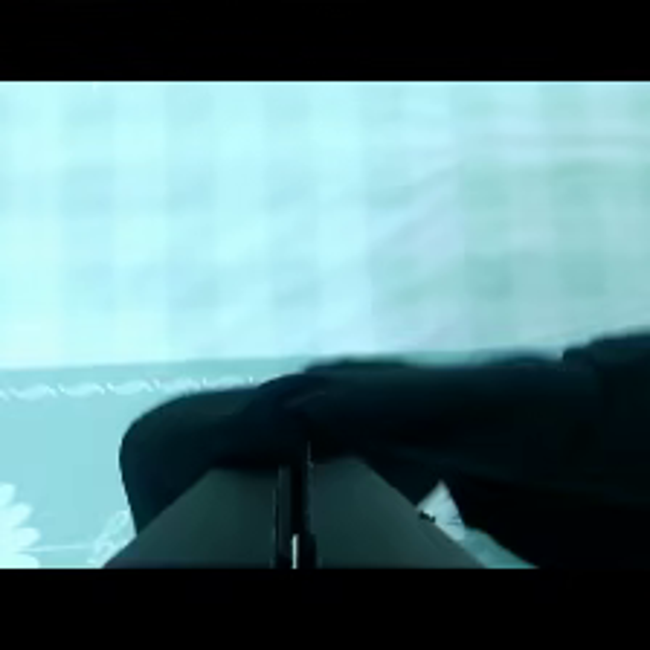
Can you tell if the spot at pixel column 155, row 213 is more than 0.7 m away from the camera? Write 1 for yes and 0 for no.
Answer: 0
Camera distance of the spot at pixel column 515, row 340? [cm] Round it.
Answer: about 56 cm
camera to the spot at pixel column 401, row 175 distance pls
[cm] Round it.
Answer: about 58 cm
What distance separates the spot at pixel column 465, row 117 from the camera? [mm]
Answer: about 589 mm
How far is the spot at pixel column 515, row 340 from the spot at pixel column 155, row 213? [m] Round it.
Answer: about 0.30 m
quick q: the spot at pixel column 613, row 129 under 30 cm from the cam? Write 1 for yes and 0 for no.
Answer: 0
